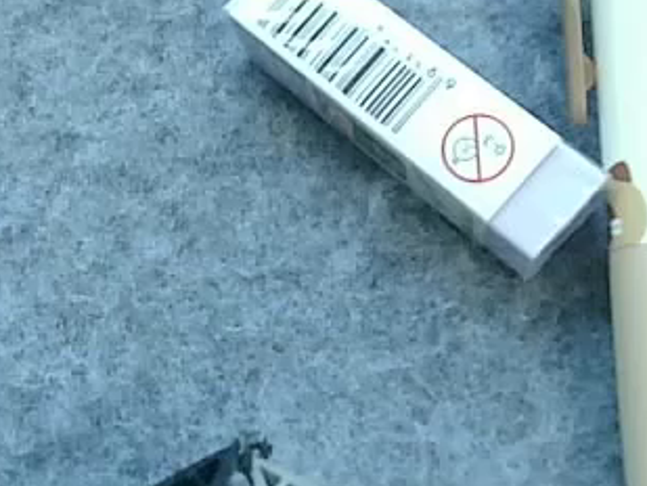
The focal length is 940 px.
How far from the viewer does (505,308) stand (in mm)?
140

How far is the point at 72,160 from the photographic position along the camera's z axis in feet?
0.504

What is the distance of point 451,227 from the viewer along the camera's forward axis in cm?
14.4

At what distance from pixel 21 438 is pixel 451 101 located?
0.269 ft

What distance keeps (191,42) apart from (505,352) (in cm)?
7.0

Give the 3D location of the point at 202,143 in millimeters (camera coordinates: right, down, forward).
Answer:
(-19, -16, 152)

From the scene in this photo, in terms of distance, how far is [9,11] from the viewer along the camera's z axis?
0.528ft

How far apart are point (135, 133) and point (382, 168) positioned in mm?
40

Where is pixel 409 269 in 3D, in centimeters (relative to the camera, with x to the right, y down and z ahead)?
(1.3, 0.4, 14.3)

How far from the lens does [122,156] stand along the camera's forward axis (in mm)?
153

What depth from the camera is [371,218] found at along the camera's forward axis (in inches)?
5.74

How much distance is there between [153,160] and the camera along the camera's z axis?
152 mm

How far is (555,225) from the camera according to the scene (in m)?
0.130

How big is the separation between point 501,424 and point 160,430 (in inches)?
2.00

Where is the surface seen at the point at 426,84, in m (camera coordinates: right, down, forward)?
(0.014, -0.022, 0.135)

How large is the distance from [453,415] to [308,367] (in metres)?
0.022

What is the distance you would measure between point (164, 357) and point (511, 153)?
59 mm

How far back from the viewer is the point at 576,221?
0.435 feet
